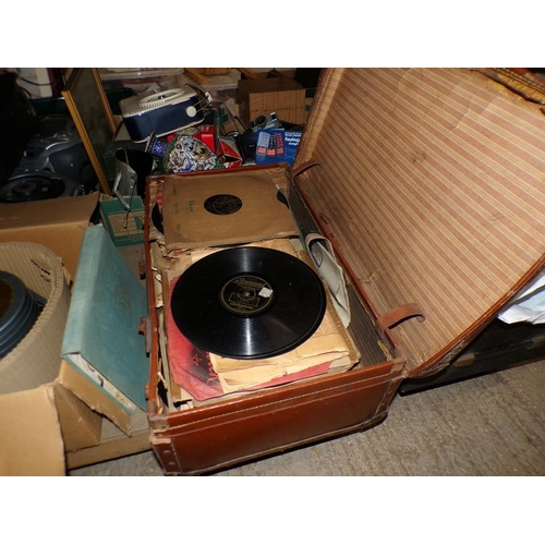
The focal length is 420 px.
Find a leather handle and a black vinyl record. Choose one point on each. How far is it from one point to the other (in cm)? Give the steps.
Leather handle: at (399, 316), depth ~ 61.5 cm
Black vinyl record: at (249, 302), depth ~ 70.4 cm
Gap in the image plane ~ 22.8 cm
Depth gap = 70.4 - 61.5 = 8.9 cm
Straight-line distance = sqrt(gap in the image plane**2 + depth gap**2) = sqrt(22.8**2 + 8.9**2) = 24.5 cm
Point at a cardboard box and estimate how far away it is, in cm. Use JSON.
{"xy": [271, 99], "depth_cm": 139.2}
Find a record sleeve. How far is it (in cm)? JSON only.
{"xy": [223, 209], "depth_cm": 85.3}
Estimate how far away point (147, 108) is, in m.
1.20
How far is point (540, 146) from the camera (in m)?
0.51
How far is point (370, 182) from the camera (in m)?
0.75
